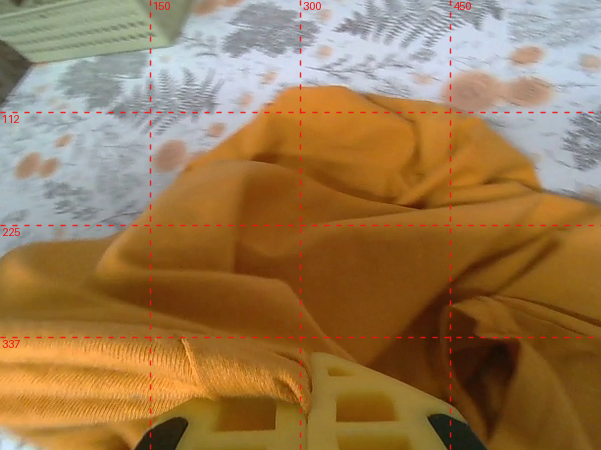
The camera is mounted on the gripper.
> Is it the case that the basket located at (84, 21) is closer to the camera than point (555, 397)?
no
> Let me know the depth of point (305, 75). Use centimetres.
38.3 centimetres
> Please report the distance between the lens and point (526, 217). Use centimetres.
21.8 centimetres
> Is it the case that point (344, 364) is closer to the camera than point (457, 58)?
yes
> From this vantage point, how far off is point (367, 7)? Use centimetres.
39.8 centimetres
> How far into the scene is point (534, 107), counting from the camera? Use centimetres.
29.1 centimetres
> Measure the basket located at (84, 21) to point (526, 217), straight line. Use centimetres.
53.0 centimetres
